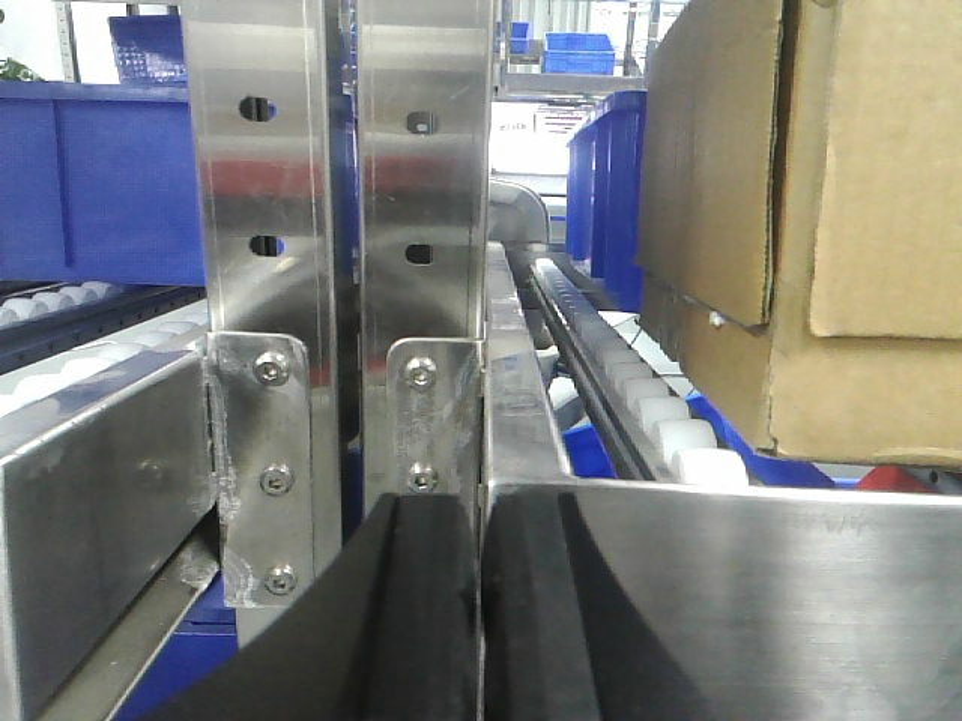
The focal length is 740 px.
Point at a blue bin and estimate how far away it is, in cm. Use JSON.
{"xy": [606, 143], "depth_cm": 66.6}
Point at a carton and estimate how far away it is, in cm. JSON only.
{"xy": [800, 256], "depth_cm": 26.1}
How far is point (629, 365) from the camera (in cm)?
43.3
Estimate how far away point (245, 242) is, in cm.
27.8
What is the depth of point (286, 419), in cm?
29.9
